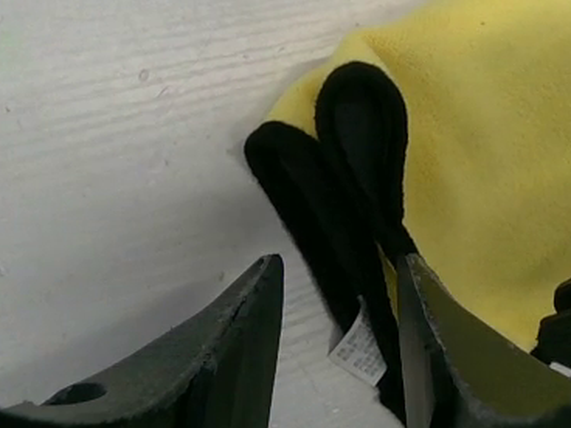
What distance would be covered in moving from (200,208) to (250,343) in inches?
4.00

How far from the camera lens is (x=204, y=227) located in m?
0.199

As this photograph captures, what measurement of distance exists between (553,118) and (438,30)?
0.203 ft

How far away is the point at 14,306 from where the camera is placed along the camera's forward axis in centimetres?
18.3

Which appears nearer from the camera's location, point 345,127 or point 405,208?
point 345,127

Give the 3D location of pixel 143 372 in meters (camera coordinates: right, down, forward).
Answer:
(-0.018, 0.021, 0.085)

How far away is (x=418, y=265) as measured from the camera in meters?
0.132

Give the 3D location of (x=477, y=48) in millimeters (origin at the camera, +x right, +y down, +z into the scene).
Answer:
(68, -59, 204)

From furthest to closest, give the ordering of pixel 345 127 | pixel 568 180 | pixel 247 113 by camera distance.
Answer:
pixel 568 180
pixel 247 113
pixel 345 127

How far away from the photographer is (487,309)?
0.719ft

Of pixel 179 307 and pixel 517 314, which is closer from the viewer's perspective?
pixel 179 307

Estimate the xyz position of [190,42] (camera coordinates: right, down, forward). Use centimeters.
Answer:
(-3.0, -5.5, 19.6)

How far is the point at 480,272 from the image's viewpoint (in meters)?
0.219

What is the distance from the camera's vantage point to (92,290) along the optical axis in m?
0.189

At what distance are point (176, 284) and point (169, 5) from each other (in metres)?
0.088

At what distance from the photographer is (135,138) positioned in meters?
0.192

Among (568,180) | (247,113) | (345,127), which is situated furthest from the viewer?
(568,180)

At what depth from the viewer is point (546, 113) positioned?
22.0 cm

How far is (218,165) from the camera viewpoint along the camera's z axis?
0.658 feet

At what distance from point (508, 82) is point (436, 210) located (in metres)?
0.055

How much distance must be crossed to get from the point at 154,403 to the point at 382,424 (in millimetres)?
169

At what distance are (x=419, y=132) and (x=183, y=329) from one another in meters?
0.127

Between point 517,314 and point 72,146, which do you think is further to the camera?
point 517,314
